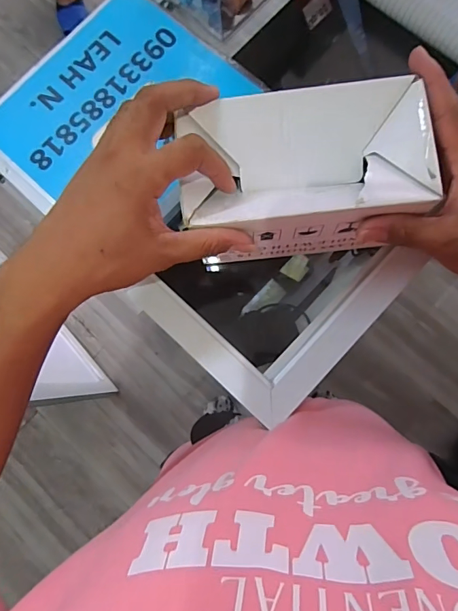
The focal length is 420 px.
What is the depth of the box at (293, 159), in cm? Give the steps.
Opposite edges: (180, 187), (437, 155)
Real size: about 20.0 cm
Size in pixels = sqrt((437 - 180)^2 + (187 - 155)^2) = 259 px
Depth = focal length * real size / size in pixels = 420 * 20.0 / 259 = 32.4 cm
